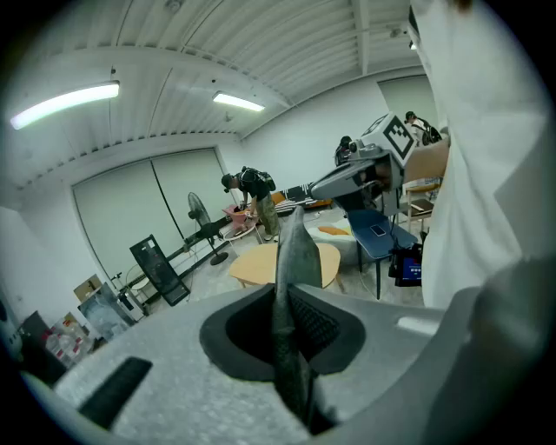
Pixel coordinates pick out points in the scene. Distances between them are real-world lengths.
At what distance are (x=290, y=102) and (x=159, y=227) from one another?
393.9 cm

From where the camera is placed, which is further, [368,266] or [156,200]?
[156,200]

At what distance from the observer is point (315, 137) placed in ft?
9.09

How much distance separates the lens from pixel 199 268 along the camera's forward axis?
2.31 metres

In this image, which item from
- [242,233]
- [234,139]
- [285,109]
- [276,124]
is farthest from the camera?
[234,139]

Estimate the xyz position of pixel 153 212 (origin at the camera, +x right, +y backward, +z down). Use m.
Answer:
(-2.375, -1.996, -0.105)

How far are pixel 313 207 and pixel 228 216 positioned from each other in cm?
227.3

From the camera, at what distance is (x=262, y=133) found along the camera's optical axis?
11.053 feet

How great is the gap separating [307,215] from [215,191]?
7.839ft

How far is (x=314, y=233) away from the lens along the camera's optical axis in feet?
4.44

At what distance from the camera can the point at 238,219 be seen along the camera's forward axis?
295.9cm

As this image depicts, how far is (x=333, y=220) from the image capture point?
2.27m

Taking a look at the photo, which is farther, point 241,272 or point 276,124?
point 276,124

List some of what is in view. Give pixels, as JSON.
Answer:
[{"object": "bag", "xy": [295, 249]}]

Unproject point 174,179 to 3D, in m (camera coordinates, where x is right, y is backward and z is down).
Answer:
(-2.195, -2.362, -0.833)

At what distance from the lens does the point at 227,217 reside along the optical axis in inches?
135.40

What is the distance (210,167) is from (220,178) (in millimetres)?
395

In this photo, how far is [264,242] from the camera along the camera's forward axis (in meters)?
2.43
